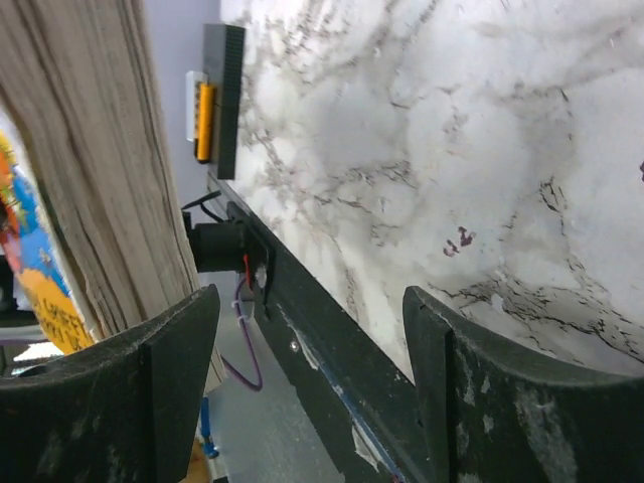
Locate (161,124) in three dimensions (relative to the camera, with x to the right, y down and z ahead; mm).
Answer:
(-51, -37, 122)

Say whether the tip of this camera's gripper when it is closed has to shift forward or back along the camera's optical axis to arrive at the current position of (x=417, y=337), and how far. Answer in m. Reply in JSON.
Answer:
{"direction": "back", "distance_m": 0.024}

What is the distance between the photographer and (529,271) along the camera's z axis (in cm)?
15.6

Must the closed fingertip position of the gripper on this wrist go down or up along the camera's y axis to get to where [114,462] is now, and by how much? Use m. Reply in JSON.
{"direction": "down", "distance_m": 0.023}

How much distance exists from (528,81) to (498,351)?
0.389 feet

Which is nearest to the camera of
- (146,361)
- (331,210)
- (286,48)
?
(146,361)

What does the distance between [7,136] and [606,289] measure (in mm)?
181

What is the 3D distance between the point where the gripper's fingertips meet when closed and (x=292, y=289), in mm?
241

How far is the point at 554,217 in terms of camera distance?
14.5 centimetres

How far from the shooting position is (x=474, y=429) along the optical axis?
7.7cm

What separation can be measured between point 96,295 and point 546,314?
0.522 ft

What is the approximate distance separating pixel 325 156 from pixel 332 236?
6.4 cm

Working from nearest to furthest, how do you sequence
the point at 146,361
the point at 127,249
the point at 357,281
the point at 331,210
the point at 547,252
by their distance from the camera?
1. the point at 146,361
2. the point at 127,249
3. the point at 547,252
4. the point at 357,281
5. the point at 331,210

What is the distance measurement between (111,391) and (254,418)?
502 millimetres

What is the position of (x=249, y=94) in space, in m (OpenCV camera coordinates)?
(-0.096, -0.189, 0.494)

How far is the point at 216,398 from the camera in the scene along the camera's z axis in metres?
0.763

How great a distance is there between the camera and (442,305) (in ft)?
0.394

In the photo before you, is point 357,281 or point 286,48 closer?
point 357,281

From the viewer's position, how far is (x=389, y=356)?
0.244m

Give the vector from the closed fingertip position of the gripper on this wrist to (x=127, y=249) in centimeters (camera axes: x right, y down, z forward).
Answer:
(-5.6, -1.8, -2.6)

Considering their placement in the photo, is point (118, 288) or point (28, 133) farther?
point (118, 288)

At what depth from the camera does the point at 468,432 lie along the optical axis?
0.081 meters

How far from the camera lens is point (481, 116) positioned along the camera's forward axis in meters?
0.174

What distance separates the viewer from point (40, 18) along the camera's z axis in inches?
3.79

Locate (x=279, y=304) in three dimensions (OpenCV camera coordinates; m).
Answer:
(-0.049, 0.063, 0.418)

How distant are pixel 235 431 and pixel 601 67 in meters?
0.665

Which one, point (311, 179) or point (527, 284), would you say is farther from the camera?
point (311, 179)
